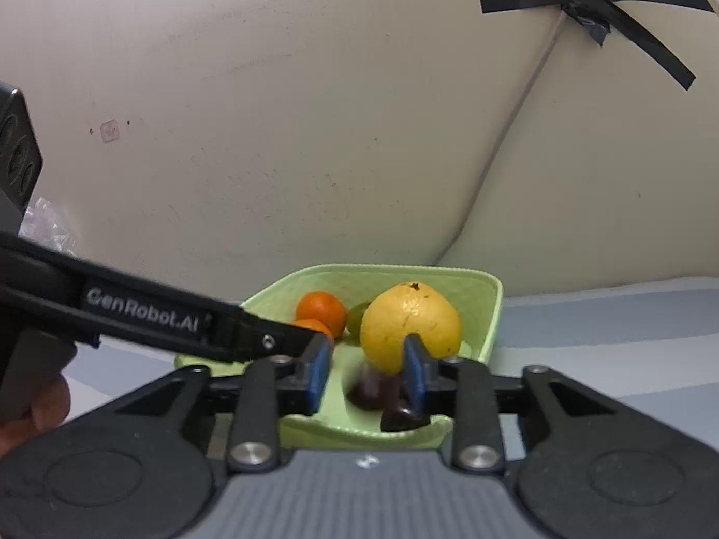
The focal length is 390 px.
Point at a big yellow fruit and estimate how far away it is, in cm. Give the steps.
Position in the image: (406, 308)
Edges: (360, 341), (455, 309)
Size in pixels = √((455 - 360)² + (341 - 309)²) = 100 px
Actual size ≈ 6.5 cm
Depth = focal length × actual size / size in pixels = 390 × 6.5 / 100 = 25.4 cm
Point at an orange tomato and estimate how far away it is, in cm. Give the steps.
Position in the image: (320, 306)
Edges: (300, 299), (345, 323)
Size in pixels = √((345 - 300)² + (323 - 299)²) = 51 px
Actual size ≈ 4.0 cm
Depth = focal length × actual size / size in pixels = 390 × 4.0 / 51 = 30.6 cm
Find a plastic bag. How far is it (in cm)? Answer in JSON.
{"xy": [44, 224], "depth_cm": 42.5}
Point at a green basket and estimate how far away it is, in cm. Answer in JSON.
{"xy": [280, 301], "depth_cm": 31.1}
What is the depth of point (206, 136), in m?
0.36
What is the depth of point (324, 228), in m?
0.37
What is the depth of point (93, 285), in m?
0.09
